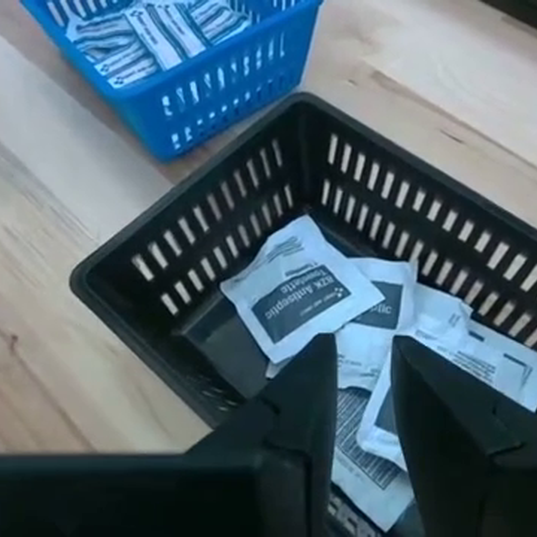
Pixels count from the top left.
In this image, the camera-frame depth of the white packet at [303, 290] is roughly 7.6 inches.
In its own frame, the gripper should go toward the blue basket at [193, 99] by 2.6 inches left and 2.0 inches up.
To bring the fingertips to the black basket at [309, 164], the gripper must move 0.5 inches left, 1.0 inches up and 4.4 inches forward.
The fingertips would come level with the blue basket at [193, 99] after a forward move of 5.2 inches.
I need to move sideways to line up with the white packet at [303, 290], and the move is 0.6 inches left.
